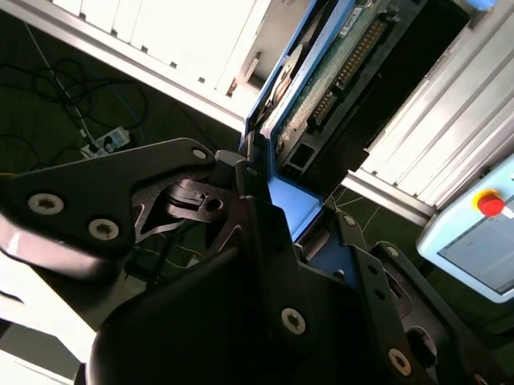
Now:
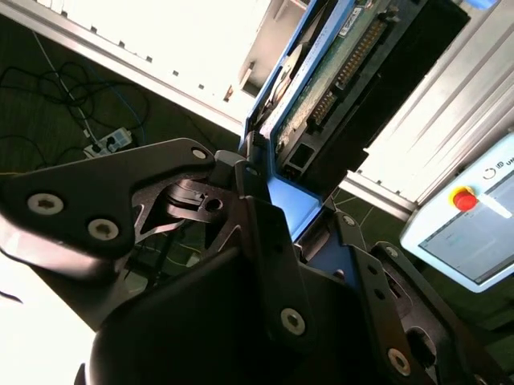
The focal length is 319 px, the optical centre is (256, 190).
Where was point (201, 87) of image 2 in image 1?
[201, 80]
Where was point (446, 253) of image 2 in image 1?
[466, 261]
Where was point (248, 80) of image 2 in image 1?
[254, 72]
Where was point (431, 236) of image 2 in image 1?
[451, 243]
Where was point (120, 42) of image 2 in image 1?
[112, 30]
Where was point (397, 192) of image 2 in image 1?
[415, 196]
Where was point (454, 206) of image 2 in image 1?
[478, 211]
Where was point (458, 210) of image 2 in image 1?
[483, 215]
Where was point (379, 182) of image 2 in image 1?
[395, 184]
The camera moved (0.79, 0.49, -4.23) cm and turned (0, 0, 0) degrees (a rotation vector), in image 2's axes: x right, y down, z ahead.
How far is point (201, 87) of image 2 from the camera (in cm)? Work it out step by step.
Same point in image 1: (201, 80)
Lens distortion: small
Without the rotation = (201, 80) rotated by (0, 0, 0) degrees = (201, 80)
Disparity in y = 80 - 87 = -7 px, too small to triangulate
Depth by eye ≈ 45.9 cm
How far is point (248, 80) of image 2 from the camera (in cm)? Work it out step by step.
Same point in image 1: (254, 72)
Lens distortion: small
Without the rotation = (254, 72) rotated by (0, 0, 0) degrees = (254, 72)
Disparity in y = 72 - 80 = -8 px, too small to triangulate
Depth by eye ≈ 44.0 cm
